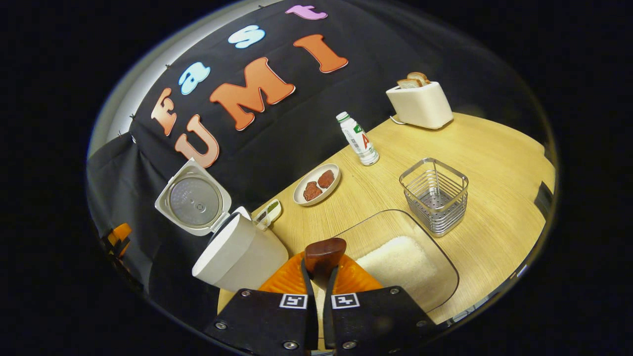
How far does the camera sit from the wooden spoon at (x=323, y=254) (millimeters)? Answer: 100
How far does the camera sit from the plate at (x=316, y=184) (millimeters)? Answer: 594
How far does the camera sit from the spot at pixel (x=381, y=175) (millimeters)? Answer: 416
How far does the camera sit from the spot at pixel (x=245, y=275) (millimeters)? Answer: 256
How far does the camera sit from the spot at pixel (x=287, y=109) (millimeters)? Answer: 663
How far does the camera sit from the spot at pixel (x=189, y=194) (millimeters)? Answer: 376
